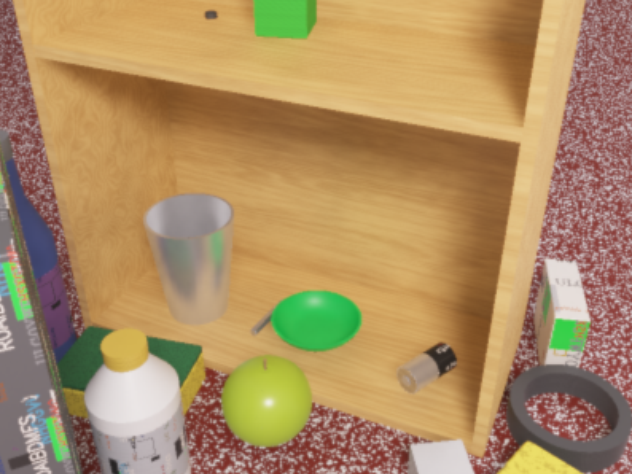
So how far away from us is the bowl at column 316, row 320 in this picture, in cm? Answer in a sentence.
The camera is separated from the bowl at column 316, row 320 by 70.4 centimeters.
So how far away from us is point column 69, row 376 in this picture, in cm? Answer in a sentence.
The camera is separated from point column 69, row 376 by 60.7 centimeters.
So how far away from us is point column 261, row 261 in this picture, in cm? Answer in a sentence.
The camera is separated from point column 261, row 261 by 79.5 centimeters.
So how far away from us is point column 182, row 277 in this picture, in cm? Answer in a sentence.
The camera is separated from point column 182, row 277 by 66.6 centimeters.
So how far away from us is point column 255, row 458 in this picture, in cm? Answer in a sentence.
The camera is separated from point column 255, row 458 by 58.2 centimeters.
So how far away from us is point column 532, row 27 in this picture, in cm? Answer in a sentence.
The camera is separated from point column 532, row 27 by 55.4 centimeters.
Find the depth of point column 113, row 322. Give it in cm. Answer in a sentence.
From where the picture was taken, point column 113, row 322 is about 71.0 centimeters away.
